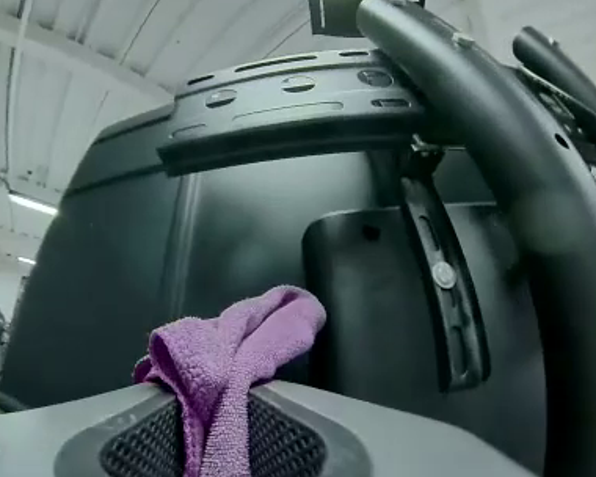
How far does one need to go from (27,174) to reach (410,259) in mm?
3324

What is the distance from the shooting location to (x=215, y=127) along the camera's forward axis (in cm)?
16.3

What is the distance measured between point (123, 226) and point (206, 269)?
128 millimetres

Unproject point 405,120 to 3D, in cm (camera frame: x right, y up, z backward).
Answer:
(7.8, 8.1, -16.3)

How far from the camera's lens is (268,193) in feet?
0.772

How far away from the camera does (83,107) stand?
48.33 inches

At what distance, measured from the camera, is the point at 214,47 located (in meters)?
1.238

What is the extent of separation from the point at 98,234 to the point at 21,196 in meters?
2.660

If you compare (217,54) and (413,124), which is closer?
(413,124)

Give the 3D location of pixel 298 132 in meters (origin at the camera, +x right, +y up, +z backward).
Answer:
(0.003, 0.073, -0.163)

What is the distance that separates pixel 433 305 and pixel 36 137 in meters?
2.775

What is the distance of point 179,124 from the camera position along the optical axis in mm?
171

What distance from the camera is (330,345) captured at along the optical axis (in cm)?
14.8

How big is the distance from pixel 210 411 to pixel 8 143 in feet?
9.664

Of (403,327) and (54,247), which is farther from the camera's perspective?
(54,247)

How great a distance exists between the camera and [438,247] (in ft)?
0.540

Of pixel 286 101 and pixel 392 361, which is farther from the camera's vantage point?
pixel 286 101

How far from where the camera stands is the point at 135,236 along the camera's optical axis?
21.4 centimetres

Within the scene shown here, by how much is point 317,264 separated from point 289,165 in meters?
0.124

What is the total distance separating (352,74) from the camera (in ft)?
0.626

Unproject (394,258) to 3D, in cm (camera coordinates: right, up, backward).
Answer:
(6.8, -1.3, -17.2)
